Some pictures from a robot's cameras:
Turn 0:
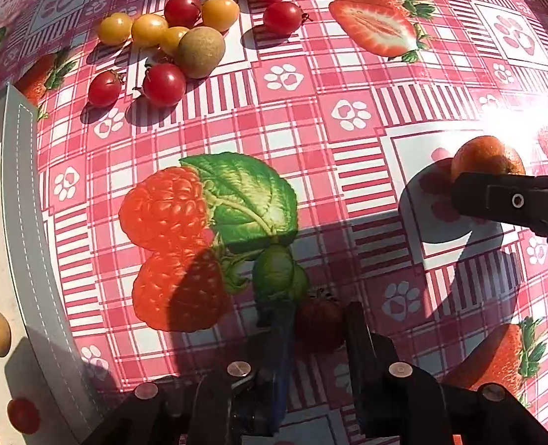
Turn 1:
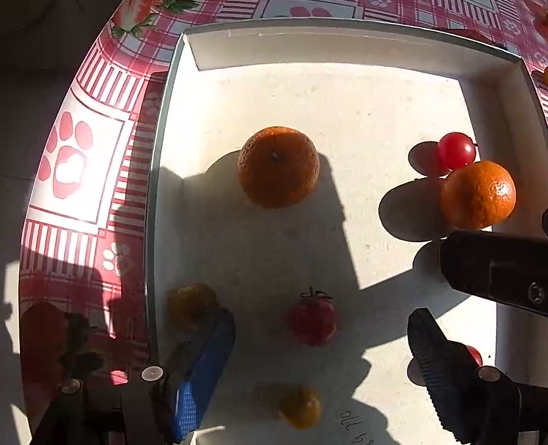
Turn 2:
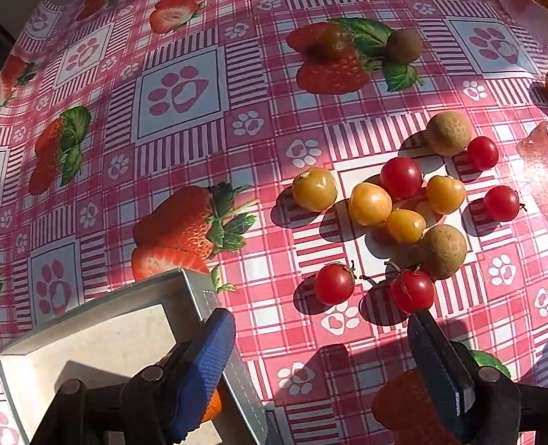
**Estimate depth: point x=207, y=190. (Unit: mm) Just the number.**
180

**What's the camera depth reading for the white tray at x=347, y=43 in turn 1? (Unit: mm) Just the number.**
151

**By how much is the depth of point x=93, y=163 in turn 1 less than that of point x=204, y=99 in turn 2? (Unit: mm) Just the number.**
44

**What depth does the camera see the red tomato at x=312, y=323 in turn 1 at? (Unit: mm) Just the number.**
132

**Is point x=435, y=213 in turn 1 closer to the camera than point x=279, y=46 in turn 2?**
Yes.

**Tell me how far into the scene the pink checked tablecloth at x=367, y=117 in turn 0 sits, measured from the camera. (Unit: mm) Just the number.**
144

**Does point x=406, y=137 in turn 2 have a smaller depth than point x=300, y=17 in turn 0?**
No.

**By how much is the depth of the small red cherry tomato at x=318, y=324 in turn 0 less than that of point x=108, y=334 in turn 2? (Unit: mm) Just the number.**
61

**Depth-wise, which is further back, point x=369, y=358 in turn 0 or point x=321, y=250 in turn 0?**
point x=321, y=250 in turn 0

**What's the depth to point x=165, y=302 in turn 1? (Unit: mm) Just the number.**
132

